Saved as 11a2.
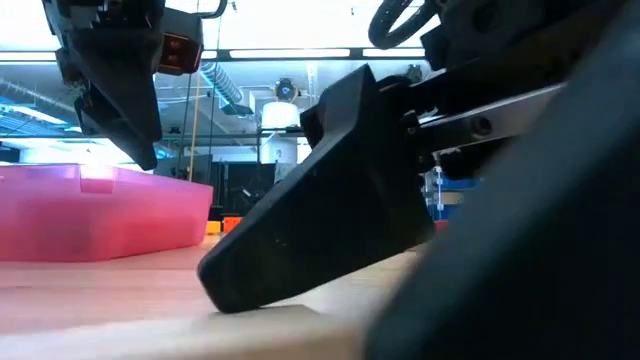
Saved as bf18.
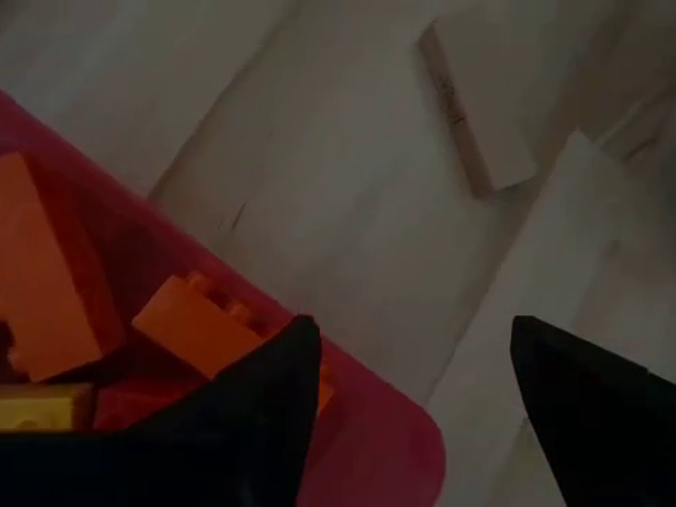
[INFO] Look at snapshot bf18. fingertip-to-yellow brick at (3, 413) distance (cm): 11
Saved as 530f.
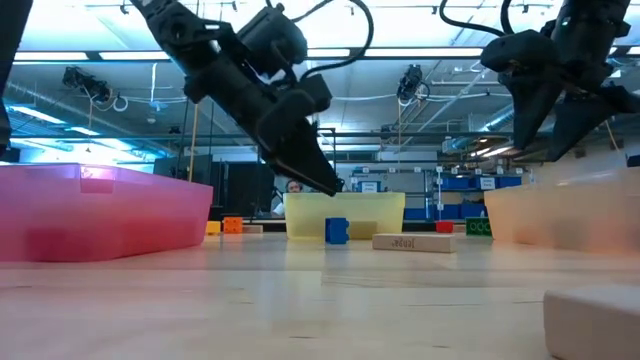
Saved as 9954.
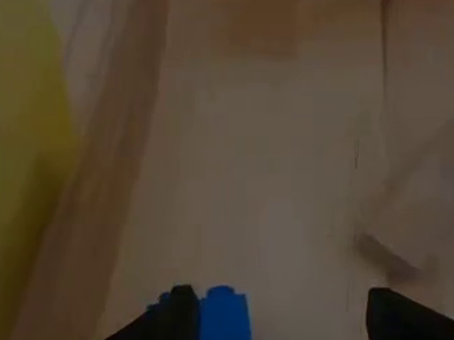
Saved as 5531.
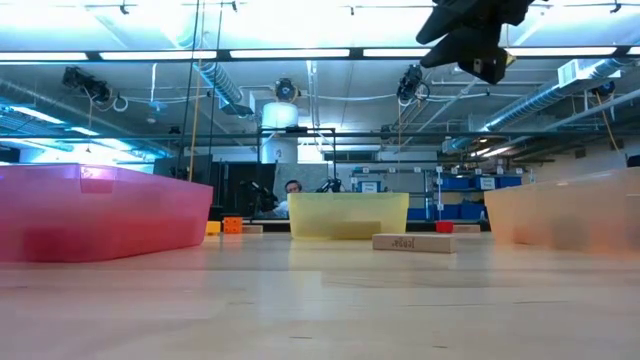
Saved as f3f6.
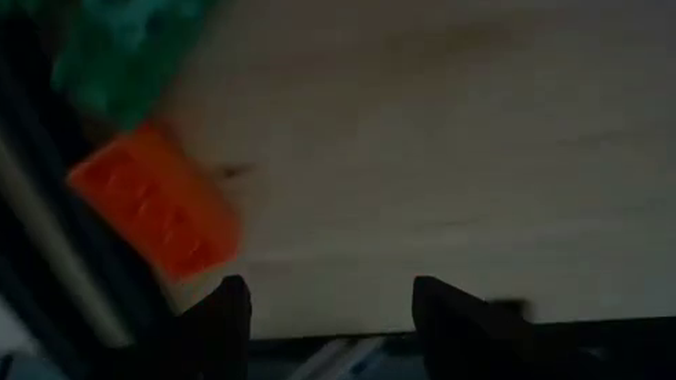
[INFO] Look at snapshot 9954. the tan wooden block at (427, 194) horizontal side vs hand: right
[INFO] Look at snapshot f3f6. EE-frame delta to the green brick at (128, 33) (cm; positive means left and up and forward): (6, 6, 5)
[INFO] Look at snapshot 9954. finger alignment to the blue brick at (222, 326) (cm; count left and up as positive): (2, -2)
